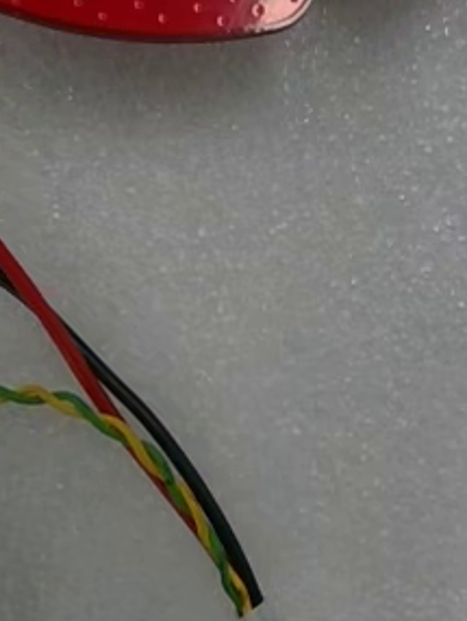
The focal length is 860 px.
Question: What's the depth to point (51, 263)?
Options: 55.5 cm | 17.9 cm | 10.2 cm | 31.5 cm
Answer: 10.2 cm

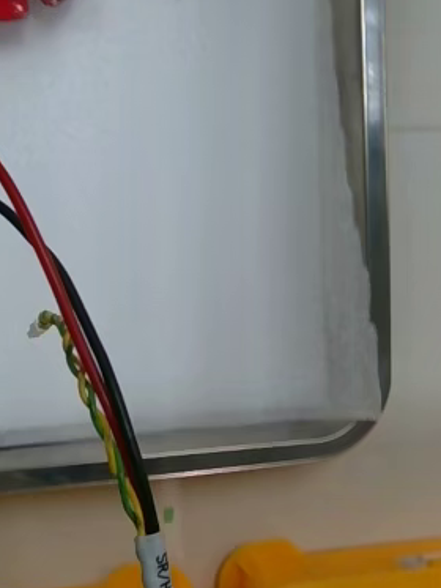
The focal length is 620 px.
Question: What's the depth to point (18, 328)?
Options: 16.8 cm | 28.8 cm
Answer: 28.8 cm

